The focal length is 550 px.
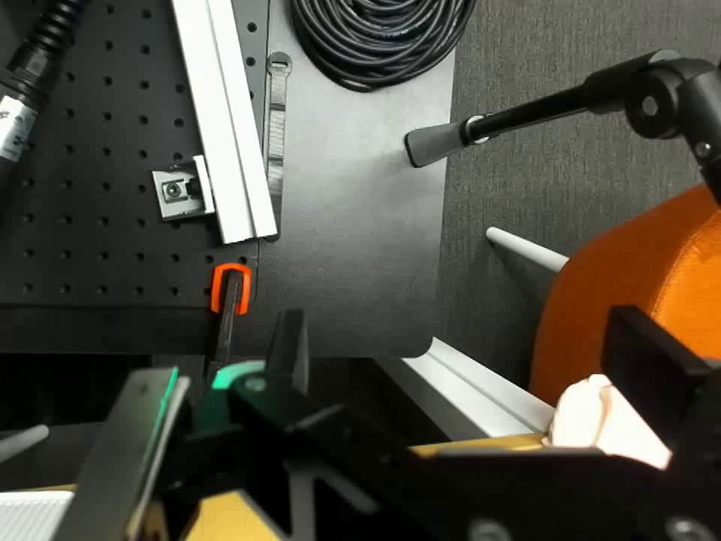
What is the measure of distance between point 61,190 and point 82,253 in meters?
0.050

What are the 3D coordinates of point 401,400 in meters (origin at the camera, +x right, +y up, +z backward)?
(0.095, -0.304, -1.283)

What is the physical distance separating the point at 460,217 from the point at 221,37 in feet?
2.901

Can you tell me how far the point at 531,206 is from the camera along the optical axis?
1264 millimetres

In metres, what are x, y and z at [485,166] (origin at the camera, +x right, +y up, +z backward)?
(0.280, 0.233, -1.234)

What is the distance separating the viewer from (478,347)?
1264mm

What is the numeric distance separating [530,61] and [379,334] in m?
0.991

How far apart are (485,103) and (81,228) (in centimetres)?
100.7

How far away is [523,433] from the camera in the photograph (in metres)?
0.559

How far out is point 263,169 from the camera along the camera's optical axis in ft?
1.398

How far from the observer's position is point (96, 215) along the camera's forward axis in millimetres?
424

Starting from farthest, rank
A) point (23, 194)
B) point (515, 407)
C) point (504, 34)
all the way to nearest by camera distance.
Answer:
point (504, 34) > point (515, 407) > point (23, 194)

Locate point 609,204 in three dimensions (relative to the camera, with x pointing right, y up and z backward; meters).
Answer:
(0.590, 0.156, -1.307)

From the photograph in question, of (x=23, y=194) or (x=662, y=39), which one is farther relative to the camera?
(x=662, y=39)

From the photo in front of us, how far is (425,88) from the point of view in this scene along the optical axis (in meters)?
0.479

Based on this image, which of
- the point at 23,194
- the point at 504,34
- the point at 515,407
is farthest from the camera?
the point at 504,34

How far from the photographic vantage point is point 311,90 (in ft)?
1.500

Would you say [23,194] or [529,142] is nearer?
[23,194]

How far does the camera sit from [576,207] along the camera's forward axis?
1.289m

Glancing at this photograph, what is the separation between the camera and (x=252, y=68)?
438 mm

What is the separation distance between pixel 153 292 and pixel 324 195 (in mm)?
159

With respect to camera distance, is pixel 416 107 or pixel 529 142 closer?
pixel 416 107

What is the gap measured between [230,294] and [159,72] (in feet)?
0.586
